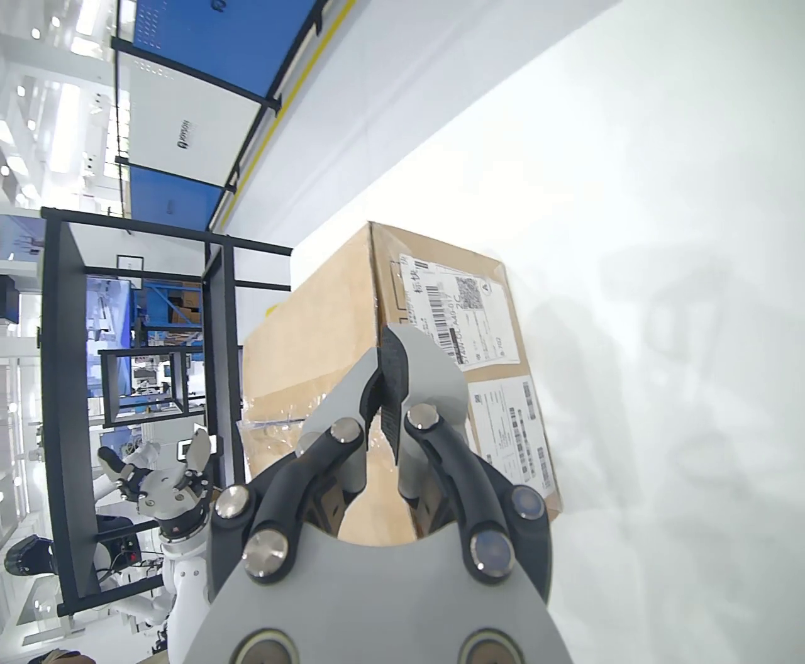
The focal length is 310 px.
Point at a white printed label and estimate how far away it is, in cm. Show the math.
Location: (462, 310)
Endpoints: (452, 269), (468, 369)
Size in the image = √((468 - 452)² + (369 - 269)²) = 101 px
Real size ≈ 7.6 cm
Distance from the camera = focal length · real size / size in the image = 310 · 7.6 / 101 = 23.3 cm
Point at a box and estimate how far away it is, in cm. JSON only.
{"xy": [387, 275], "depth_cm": 18.3}
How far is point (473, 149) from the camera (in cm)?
32.1
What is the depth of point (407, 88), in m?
1.345
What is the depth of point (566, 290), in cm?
25.6
